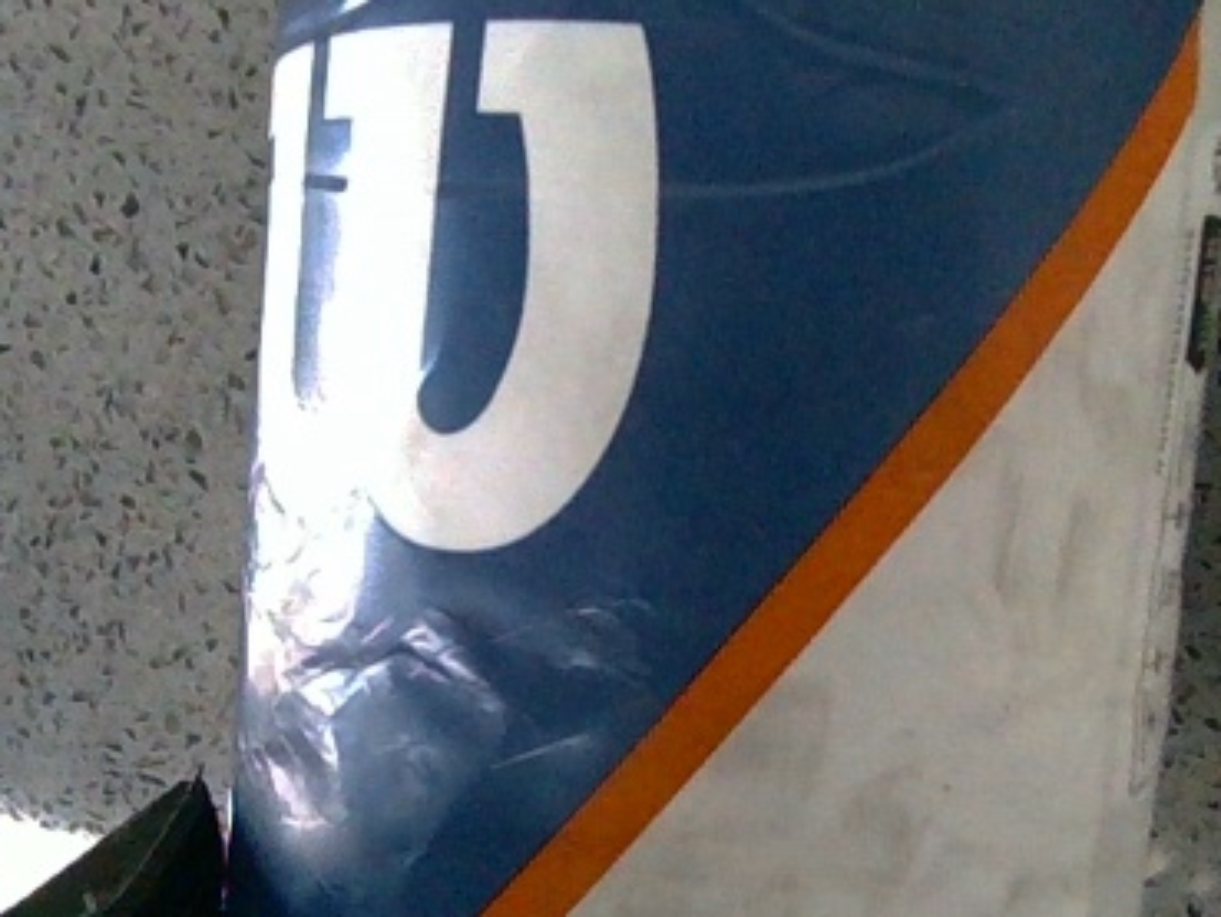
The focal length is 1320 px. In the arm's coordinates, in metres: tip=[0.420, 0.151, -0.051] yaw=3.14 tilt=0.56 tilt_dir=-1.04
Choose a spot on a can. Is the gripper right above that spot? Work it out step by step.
Can: pixel (739, 484)
Going straight down, the gripper lands at: (743, 828)
Offset right in the picture ≈ 0.005 m
Offset up in the picture ≈ 0.026 m
Picture right, in the arm's axes = (cos(yaw), sin(yaw)) = (cos(3.14), sin(3.14)) = (-1.000, 0.002)
Picture up, in the arm's axes = (-sin(yaw), cos(yaw)) = (-0.002, -1.000)
Move = offset right × picture right + offset up × picture up = 0.005 × (-1.000, 0.002) + 0.026 × (-0.002, -1.000) = (-0.005, -0.026) m
New position = tip + move = (0.420, 0.151) + (-0.005, -0.026) = (0.415, 0.125) m
Distance to move = √((-0.005)² + (-0.026)²) = 0.026 m
Lined up (within 0.02 m)? 0.026 ≥ 0.02, so no
